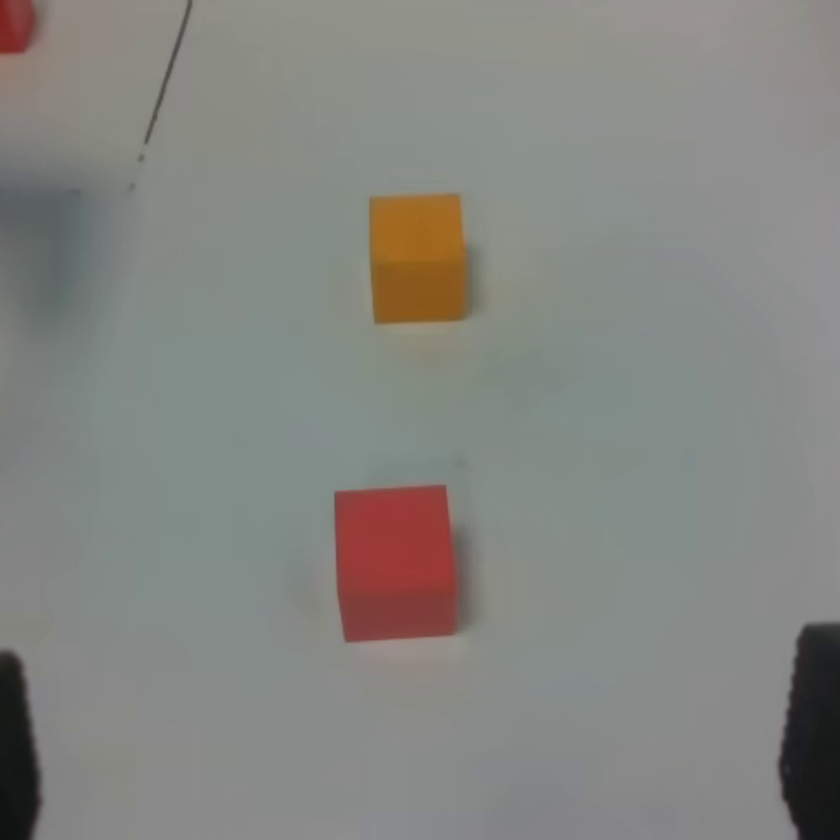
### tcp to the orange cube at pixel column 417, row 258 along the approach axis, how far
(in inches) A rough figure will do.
13 inches or so.

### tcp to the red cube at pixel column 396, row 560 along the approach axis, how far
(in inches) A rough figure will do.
8 inches or so.

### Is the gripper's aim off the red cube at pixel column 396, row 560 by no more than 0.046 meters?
No.

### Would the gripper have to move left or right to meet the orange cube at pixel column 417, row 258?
Right, no doubt.

